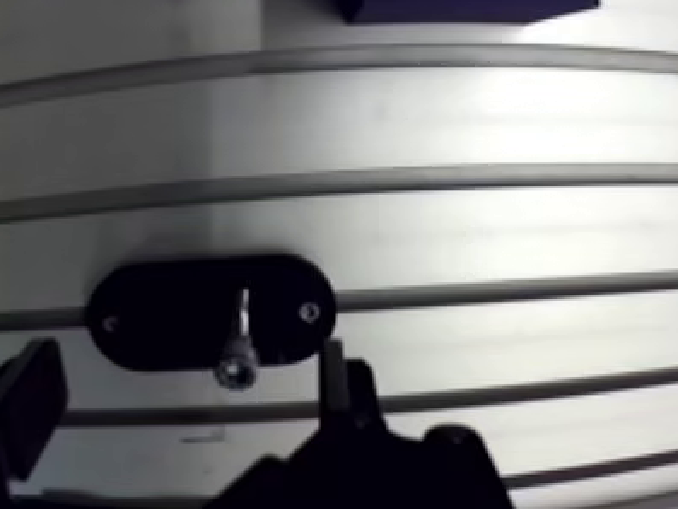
(1) What distance is point (666, 402) from the camera at? No need to be exact.
Solution: 297 mm.
(2) What distance is point (96, 178) from the camera at? No need to be exact.
Solution: 254 mm.
(3) What distance is point (26, 19) from the camera at? No need to be exact.
Solution: 235 mm.
(4) What distance is point (340, 274) from the camera at? No need to be exact.
Solution: 271 mm.
(5) What distance is point (402, 57) from the camera at? No need to be exact.
Solution: 255 mm.
(6) What distance is point (451, 383) from the camera at? No need to be exact.
Solution: 286 mm.
(7) depth of point (352, 55)
No need to be exact.
Solution: 254 mm.
